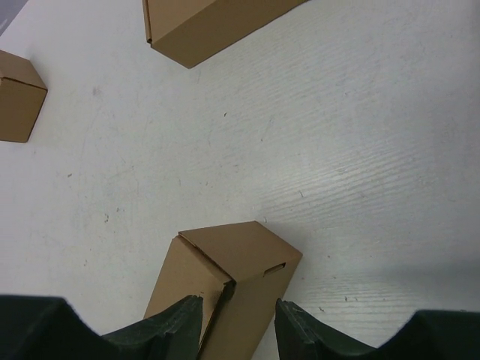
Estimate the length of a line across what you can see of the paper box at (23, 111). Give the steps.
True size ~ 14.1 cm
Opposite edges: (23, 58), (23, 142)
Size in the image = 142 - 58 = 84 px
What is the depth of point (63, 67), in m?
0.448
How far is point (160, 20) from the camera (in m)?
0.252
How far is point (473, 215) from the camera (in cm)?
16.9
